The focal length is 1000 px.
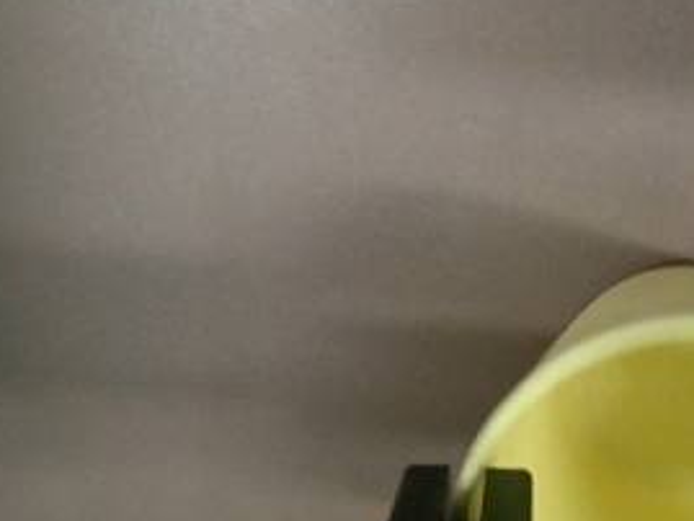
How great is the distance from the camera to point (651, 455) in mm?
216

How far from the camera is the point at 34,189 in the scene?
0.746ft

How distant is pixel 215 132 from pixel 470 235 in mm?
58

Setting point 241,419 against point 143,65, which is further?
point 241,419

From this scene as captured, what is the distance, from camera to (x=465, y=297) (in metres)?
0.219

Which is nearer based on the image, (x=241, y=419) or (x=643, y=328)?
(x=643, y=328)

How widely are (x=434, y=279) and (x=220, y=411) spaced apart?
5.8cm

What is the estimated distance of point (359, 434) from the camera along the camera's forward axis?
0.233 m

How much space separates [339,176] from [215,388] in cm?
5.7

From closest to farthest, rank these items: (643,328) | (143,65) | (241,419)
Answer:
1. (643,328)
2. (143,65)
3. (241,419)

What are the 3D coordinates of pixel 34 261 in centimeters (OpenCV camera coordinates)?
(-6.6, 0.0, 23.2)

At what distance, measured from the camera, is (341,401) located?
231mm

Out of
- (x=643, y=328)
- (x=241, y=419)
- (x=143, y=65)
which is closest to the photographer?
(x=643, y=328)

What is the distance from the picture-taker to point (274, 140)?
21.6 centimetres

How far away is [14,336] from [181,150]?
0.058 metres

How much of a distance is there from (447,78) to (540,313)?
0.055 metres

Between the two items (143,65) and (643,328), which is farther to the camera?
(143,65)

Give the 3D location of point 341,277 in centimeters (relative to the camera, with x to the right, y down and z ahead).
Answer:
(0.0, 0.3, 22.3)

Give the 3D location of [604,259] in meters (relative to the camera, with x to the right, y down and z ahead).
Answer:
(0.056, 0.000, 0.212)

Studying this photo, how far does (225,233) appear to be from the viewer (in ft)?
0.733

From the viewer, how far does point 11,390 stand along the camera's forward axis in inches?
9.56

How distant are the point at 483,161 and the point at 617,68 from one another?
0.034m

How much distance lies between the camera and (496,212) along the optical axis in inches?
8.36
